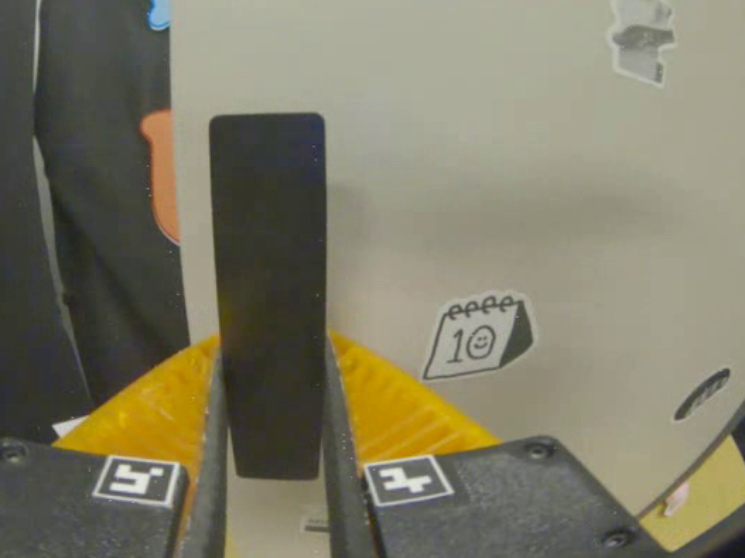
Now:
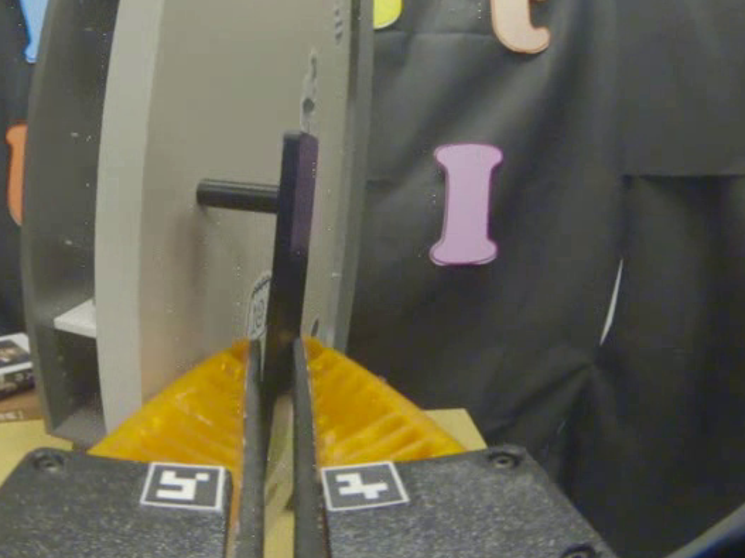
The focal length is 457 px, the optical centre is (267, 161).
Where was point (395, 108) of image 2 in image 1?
hidden
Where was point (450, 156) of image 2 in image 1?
hidden
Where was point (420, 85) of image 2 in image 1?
hidden
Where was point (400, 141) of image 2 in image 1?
hidden
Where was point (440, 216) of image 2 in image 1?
hidden
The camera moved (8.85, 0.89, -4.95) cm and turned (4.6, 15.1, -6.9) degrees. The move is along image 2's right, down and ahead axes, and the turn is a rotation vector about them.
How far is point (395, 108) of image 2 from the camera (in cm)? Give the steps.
Same point in image 1: hidden, so can't triangulate
Depth ~ 98.8 cm
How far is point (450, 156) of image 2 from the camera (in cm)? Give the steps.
Same point in image 1: hidden, so can't triangulate
Depth ~ 96.2 cm
